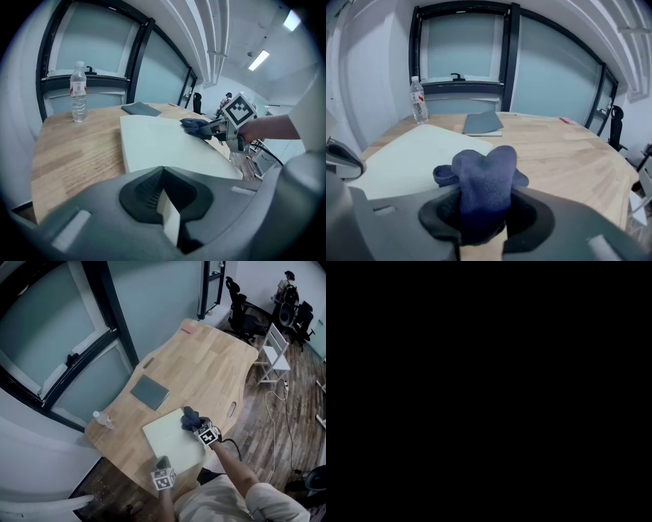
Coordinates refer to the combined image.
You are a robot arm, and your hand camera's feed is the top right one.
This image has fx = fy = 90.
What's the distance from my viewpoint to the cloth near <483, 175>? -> ~8.3 cm.
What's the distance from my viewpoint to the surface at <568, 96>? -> ~99.8 cm.
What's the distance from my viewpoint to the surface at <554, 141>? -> ~34.2 cm.
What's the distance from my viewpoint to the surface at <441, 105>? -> ~89.8 cm.
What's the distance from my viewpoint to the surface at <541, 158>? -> ~24.8 cm.
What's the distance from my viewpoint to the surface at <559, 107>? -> ~105.9 cm.
